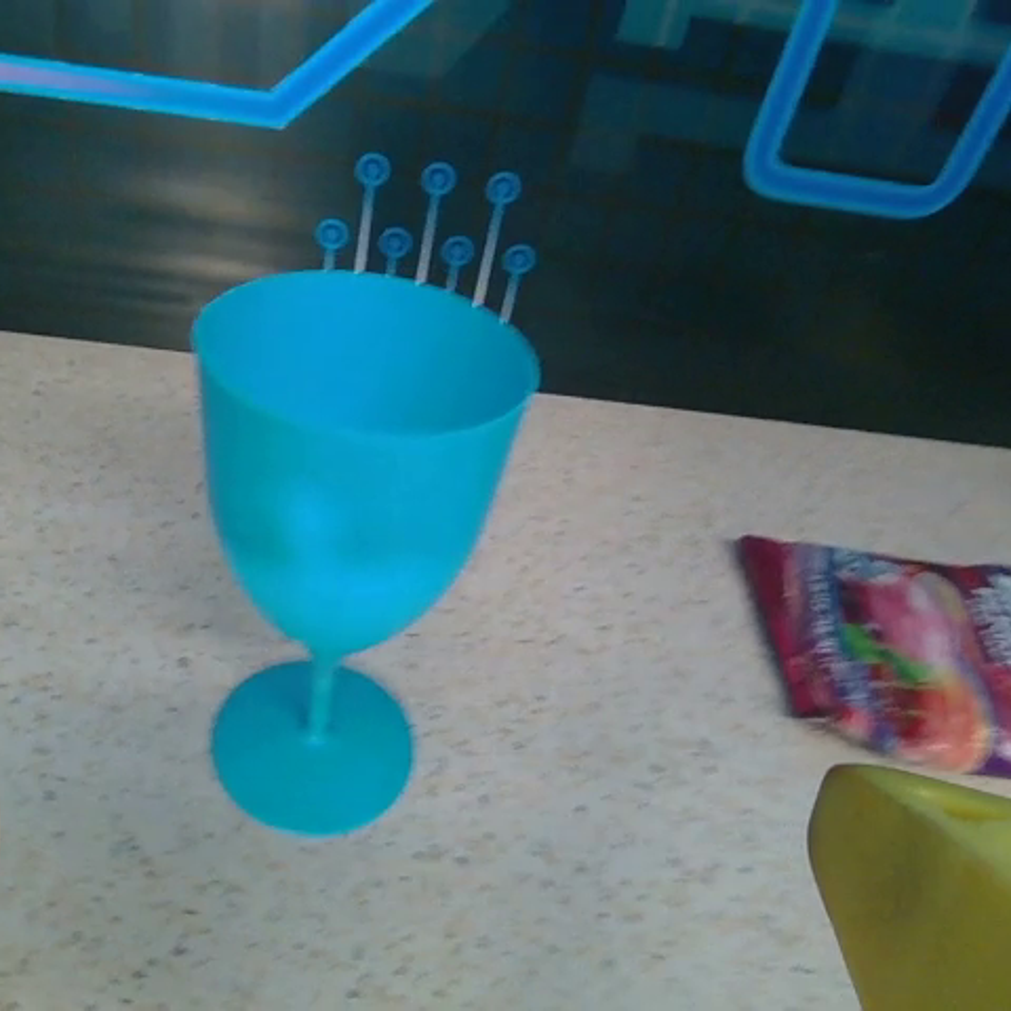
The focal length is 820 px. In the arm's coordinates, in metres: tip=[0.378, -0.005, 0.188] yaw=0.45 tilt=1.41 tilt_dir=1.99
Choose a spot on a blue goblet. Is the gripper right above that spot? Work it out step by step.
Blue goblet: at (367, 399)
Where the gripper would land: below the picture
Gap right in the picture ≈ -0.004 m
Gap up in the picture ≈ 0.161 m
Picture right, in the arm's axes = (cos(yaw), sin(yaw)) = (cos(0.45), sin(0.45)) = (0.900, 0.435)
Picture up, in the arm's axes = (-sin(yaw), cos(yaw)) = (-0.435, 0.900)
Move = gap right × picture right + gap up × picture up = -0.004 × (0.900, 0.435) + 0.161 × (-0.435, 0.900) = (-0.074, 0.143) m
Goal = tip + move = (0.378, -0.005) + (-0.074, 0.143) = (0.304, 0.138) m
Length of the move = √((-0.074)² + 0.143²) = 0.161 m
Lined up (within 0.02 m)? 0.161 ≥ 0.02, so no
